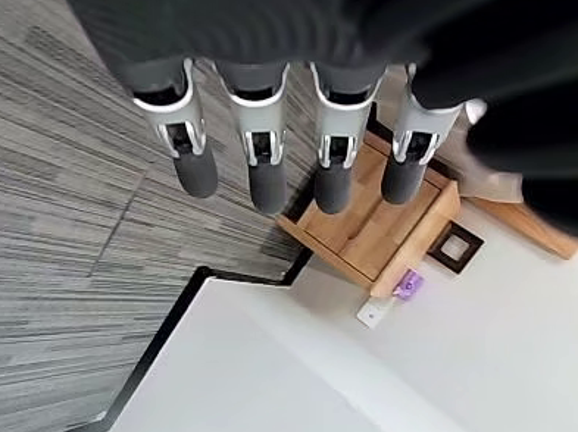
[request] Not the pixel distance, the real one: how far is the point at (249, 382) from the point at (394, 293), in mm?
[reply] 708
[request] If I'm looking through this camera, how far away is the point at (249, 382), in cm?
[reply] 122.7
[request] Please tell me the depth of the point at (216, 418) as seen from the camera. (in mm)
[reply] 1242
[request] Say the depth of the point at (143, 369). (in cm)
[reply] 139.0
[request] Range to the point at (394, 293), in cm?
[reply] 169.0
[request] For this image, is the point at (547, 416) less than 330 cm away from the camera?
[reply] Yes
